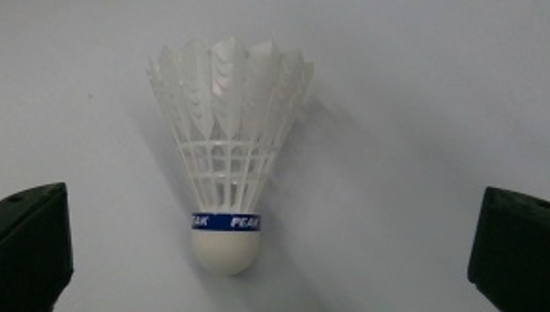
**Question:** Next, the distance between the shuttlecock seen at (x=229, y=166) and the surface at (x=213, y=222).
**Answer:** approx. 0.021 metres

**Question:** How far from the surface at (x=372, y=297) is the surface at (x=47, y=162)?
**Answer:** approx. 0.150 metres

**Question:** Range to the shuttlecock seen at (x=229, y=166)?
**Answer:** approx. 0.139 metres

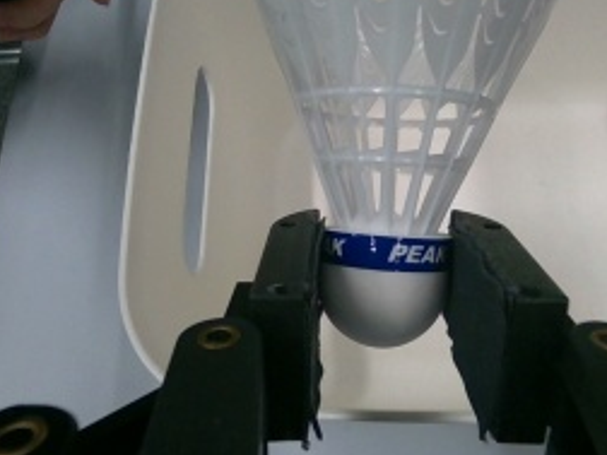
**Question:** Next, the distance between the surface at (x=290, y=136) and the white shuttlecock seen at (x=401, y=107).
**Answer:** approx. 0.229 metres

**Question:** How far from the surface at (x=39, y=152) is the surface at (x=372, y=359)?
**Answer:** approx. 0.235 metres

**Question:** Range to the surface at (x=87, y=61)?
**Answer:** approx. 0.347 metres

